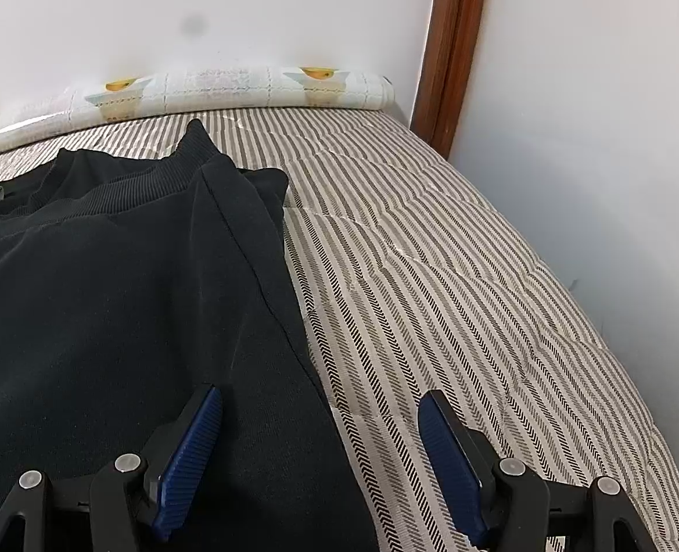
Q1. What's the 3D distance point (435, 545) to point (319, 357)? A rough figure will do.
A1. approximately 9 centimeters

Q2. Give me the difference in range between point (494, 58) and point (90, 126), the first being farther. A rough figure will do.
A2. approximately 6 centimeters

Q3. Is the camera more than 75 centimeters away from point (241, 81)? True or false?
A3. false

Q4. Tell me the distance between point (241, 81) and point (211, 18). A rough figure will do.
A4. approximately 10 centimeters

Q5. What depth would a depth sensor at the camera report for point (319, 357)? A rough figure will do.
A5. approximately 15 centimeters

